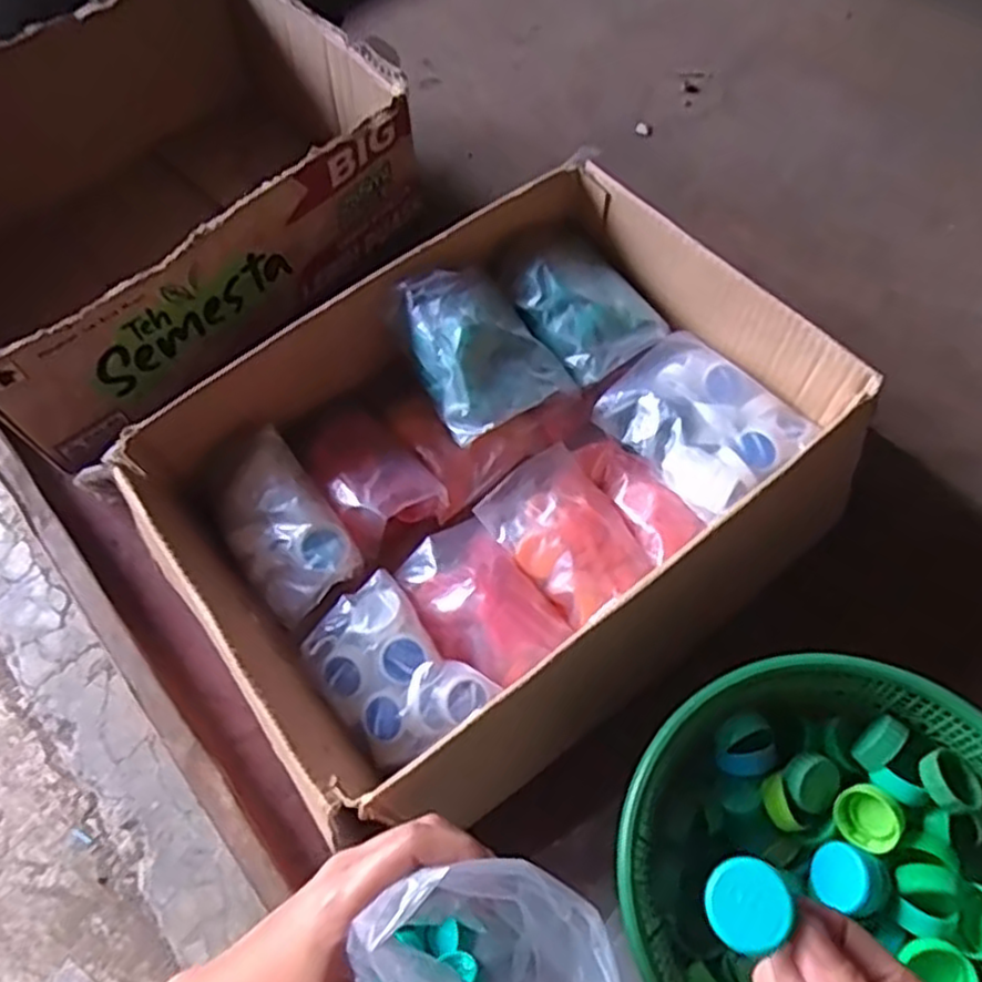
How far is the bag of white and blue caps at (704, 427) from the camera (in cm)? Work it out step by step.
Edge pixels: (634, 362), (766, 479)
True size ~ 11.1 cm
Apparent size = sqrt((766 - 634)**2 + (479 - 362)**2) = 176 px
Focal length ~ 780 px
Depth = focal length * true size / apparent size = 780 * 11.1 / 176 = 49.2 cm
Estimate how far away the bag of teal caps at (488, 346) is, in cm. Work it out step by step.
Edge pixels: (435, 270), (510, 420)
True size ~ 10.9 cm
Apparent size = sqrt((510 - 435)**2 + (420 - 270)**2) = 168 px
Depth = focal length * true size / apparent size = 780 * 10.9 / 168 = 50.6 cm
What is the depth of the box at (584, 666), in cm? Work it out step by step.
Edge pixels: (274, 754), (865, 361)
True size ~ 43.8 cm
Apparent size = sqrt((865 - 274)**2 + (754 - 361)**2) = 710 px
Depth = focal length * true size / apparent size = 780 * 43.8 / 710 = 48.1 cm
